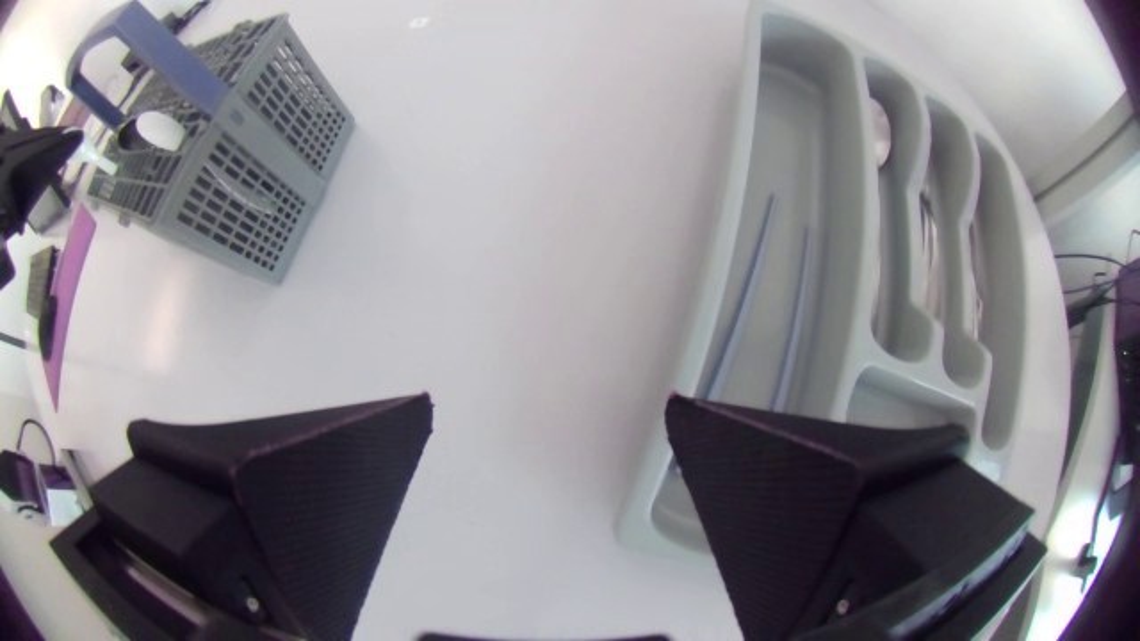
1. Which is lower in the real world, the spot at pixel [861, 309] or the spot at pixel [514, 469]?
The spot at pixel [514, 469]
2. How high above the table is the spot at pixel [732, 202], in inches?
1.9 inches
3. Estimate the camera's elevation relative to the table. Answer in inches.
8.3 inches
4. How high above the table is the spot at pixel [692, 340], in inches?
1.7 inches
